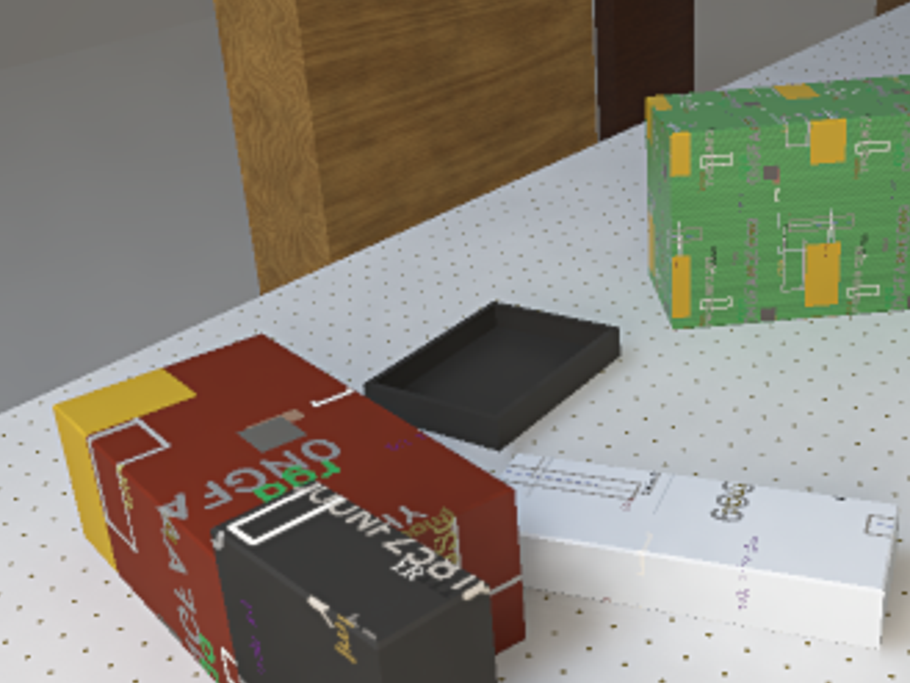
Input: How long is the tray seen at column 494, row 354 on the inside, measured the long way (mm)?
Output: 81
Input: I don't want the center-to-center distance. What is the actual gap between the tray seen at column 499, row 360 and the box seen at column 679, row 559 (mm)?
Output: 36
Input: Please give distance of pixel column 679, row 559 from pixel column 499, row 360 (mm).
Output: 176
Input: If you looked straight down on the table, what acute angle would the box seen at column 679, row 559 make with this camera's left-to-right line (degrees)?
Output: 23
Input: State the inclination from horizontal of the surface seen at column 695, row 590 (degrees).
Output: 90
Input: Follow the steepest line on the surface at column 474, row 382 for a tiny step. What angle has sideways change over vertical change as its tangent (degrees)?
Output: 90
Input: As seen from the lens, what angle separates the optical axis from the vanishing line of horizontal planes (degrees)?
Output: 25
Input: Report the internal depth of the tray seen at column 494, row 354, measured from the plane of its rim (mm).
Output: 10
